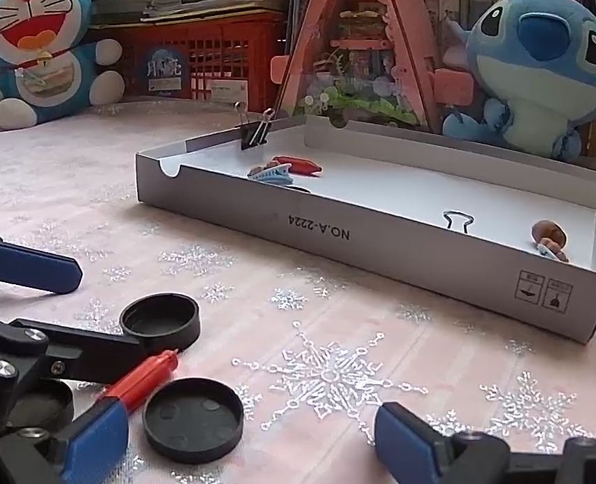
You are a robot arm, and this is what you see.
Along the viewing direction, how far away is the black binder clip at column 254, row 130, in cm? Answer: The camera is 44.2 cm from the black binder clip at column 254, row 130.
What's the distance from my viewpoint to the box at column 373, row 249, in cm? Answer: Roughly 26.1 cm.
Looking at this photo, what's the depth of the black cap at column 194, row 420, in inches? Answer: Approximately 6.4 in.
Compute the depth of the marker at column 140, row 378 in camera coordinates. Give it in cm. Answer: Approximately 16.7 cm.
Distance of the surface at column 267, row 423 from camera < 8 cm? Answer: no
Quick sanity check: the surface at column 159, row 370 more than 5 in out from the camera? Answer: yes
